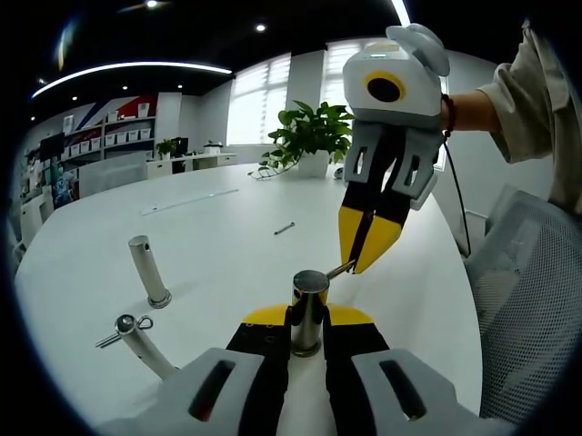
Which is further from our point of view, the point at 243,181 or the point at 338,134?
the point at 338,134

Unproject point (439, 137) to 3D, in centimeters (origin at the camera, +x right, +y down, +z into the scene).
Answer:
(10.5, -6.5, 11.2)

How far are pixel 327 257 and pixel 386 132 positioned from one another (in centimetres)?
16.4

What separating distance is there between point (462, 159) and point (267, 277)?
2406mm

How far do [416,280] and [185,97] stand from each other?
20.225 feet

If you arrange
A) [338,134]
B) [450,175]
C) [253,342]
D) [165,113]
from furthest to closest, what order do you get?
[165,113], [450,175], [338,134], [253,342]

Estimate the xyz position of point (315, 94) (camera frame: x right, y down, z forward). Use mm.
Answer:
(158, -1874, 2375)

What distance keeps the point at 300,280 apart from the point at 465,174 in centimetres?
242.2

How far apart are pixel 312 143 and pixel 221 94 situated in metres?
4.55

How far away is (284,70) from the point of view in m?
2.61

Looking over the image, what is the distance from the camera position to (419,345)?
11.4 centimetres

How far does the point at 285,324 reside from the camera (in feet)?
0.28

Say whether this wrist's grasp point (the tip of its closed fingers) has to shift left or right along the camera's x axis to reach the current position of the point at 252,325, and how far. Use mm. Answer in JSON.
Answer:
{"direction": "left", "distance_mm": 28}

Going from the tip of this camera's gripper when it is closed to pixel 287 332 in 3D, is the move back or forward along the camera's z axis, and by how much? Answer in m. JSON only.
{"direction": "back", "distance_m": 0.032}

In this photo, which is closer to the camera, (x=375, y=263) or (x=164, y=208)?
(x=375, y=263)

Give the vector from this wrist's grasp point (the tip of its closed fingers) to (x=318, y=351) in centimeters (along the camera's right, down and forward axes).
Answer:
(0.7, 3.6, 0.1)

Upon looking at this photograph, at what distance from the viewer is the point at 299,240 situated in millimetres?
281

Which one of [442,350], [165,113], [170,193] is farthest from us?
[165,113]

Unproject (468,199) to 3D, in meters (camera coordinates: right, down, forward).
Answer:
(1.904, -0.260, 1.617)

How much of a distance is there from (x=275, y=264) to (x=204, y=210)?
0.24 m

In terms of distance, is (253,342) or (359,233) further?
(359,233)

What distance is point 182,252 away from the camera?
215mm

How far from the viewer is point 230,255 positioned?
0.23m

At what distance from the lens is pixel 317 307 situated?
10.1cm

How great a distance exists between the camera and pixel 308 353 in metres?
0.11

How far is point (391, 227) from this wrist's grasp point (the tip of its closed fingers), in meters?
0.08

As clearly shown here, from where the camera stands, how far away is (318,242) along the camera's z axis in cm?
28.1
